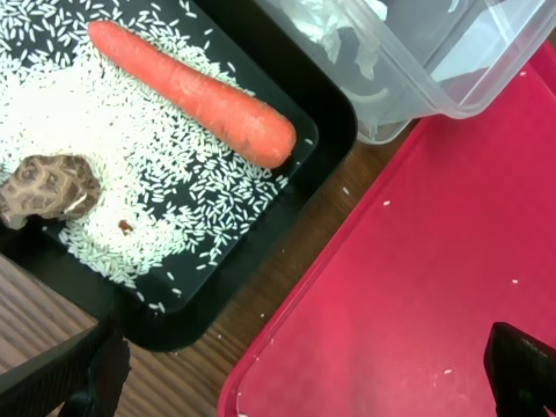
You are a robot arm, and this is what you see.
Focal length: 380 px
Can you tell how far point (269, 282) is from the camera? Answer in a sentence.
The camera is 26.5 cm from point (269, 282).
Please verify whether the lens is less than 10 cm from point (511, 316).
No
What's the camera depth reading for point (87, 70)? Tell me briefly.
About 22.9 cm.
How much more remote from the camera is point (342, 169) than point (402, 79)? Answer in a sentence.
Point (342, 169) is farther by 8.8 cm.
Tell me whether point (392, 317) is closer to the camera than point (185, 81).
No
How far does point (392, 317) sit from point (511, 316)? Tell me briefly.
Around 12.5 cm, point to point.
